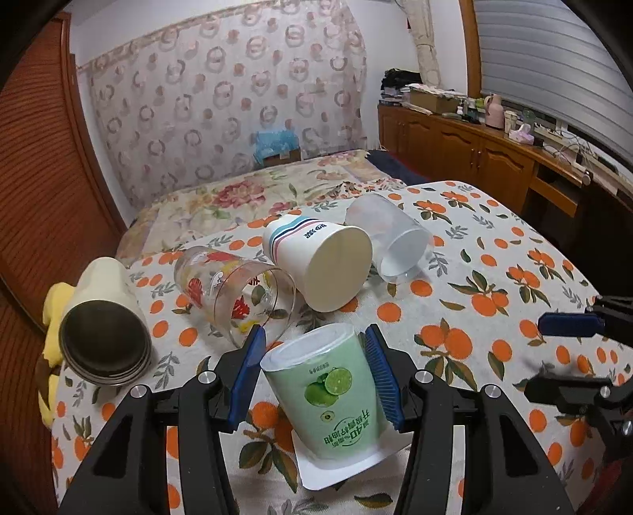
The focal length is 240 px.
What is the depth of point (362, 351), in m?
0.102
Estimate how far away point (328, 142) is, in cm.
192.4
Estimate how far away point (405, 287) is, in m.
0.213
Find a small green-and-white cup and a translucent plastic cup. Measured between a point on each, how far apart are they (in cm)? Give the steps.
Small green-and-white cup: at (319, 378), depth ≈ 8.7 cm
Translucent plastic cup: at (400, 242), depth ≈ 19.3 cm
Gap in the image plane ≈ 9.4 cm
Depth gap = 19.3 − 8.7 = 10.6 cm
Straight-line distance = √(gap in the image plane² + depth gap²) = √(9.4² + 10.6²) = 14.2 cm
